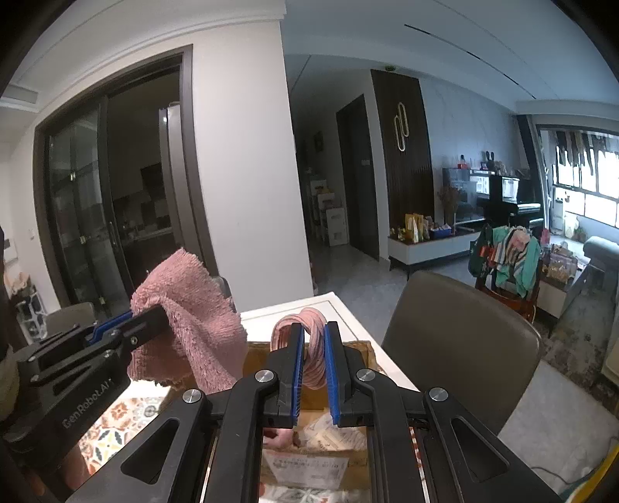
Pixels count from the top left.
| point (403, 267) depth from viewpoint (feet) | 8.0 |
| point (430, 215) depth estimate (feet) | 8.4 |
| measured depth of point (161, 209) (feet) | 10.1 |
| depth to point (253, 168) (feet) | 4.2 |
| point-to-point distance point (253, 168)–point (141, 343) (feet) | 4.4 |
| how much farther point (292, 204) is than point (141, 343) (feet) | 4.3 |
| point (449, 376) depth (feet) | 1.2 |
